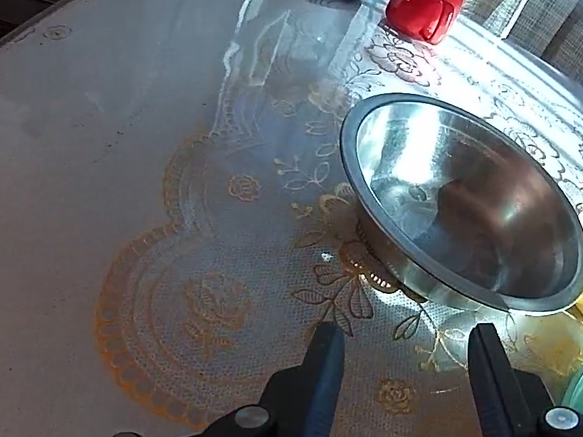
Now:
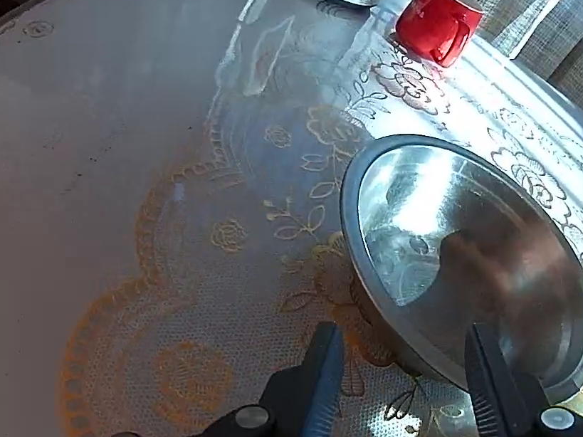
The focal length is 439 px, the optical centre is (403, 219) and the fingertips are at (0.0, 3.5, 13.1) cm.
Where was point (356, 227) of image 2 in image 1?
[358, 172]
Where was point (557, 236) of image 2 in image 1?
[546, 179]
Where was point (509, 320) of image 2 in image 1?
[504, 250]
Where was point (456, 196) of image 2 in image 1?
[447, 148]
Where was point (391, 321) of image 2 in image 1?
[397, 251]
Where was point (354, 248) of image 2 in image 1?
[359, 190]
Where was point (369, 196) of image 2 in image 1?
[366, 148]
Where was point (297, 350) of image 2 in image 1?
[310, 280]
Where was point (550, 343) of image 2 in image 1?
[544, 267]
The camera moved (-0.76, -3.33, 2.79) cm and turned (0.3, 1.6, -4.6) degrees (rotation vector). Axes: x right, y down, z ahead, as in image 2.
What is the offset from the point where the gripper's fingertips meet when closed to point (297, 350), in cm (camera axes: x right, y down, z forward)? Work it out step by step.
Same point in image 1: (310, 280)
Lens distortion: too large to triangulate
Depth by eye ≈ 19.6 cm
Right of the camera ≈ -5.0 cm
Down from the camera ≈ 6.2 cm
From the fingertips = (right, down, depth) - fingertips = (-5.0, 6.2, 19.6) - (0.0, 3.5, 13.1) = (-5.0, 2.7, 6.5) cm
Between the fingers? no
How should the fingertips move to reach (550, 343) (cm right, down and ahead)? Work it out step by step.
Same point in image 1: (544, 267)
Lens distortion: too large to triangulate
Depth by eye ≈ 24.2 cm
Right of the camera ≈ 8.7 cm
Down from the camera ≈ 7.3 cm
From the fingertips = (right, down, depth) - fingertips = (8.7, 7.3, 24.2) - (0.0, 3.5, 13.1) = (8.7, 3.8, 11.1) cm
Between the fingers? no
